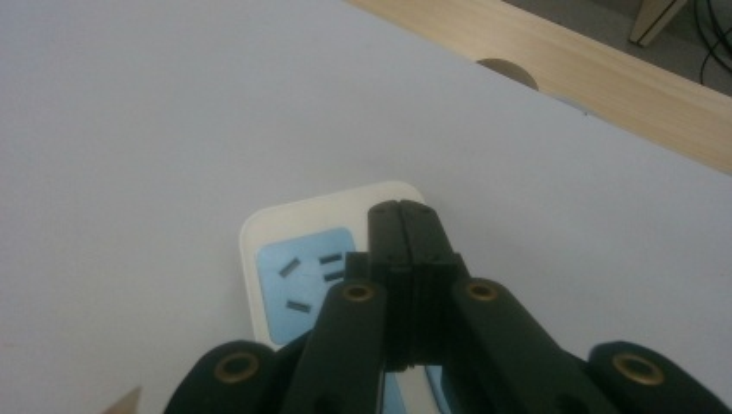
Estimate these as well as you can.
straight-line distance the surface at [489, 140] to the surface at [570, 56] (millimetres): 137
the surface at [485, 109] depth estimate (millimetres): 214
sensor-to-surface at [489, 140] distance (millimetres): 204
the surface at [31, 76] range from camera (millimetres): 195
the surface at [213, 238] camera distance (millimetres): 165
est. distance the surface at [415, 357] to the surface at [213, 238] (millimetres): 115
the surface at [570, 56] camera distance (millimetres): 278
